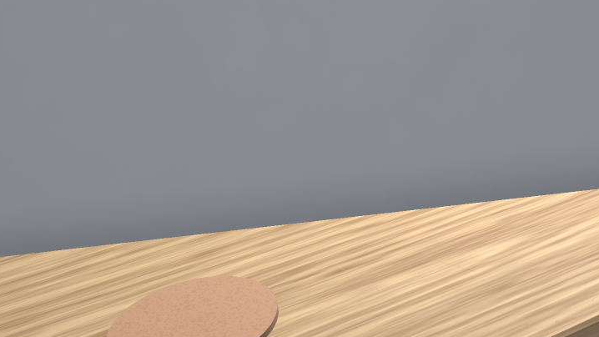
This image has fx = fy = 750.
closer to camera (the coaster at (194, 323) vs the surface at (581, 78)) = the coaster at (194, 323)
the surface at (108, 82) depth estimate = 517 millimeters
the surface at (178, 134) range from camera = 527 millimeters
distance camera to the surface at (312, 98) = 512 millimeters
